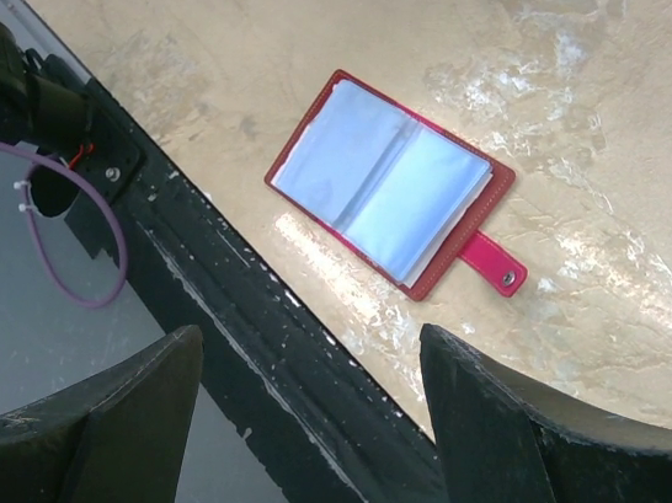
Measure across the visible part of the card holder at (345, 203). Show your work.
Real span ≈ 10.1 cm
Opposite edges: (371, 265), (454, 135)
Apparent span = √((454 - 371)² + (265 - 135)²) = 154 px
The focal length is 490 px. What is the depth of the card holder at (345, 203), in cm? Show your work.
Depth = focal length · real span / apparent span = 490 · 10.1 / 154 = 32.1 cm
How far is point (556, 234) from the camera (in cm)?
29.1
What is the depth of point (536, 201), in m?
0.298
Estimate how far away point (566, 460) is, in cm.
6.4
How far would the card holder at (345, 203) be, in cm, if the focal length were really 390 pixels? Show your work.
Depth = focal length · real span / apparent span = 390 · 10.1 / 154 = 25.6 cm
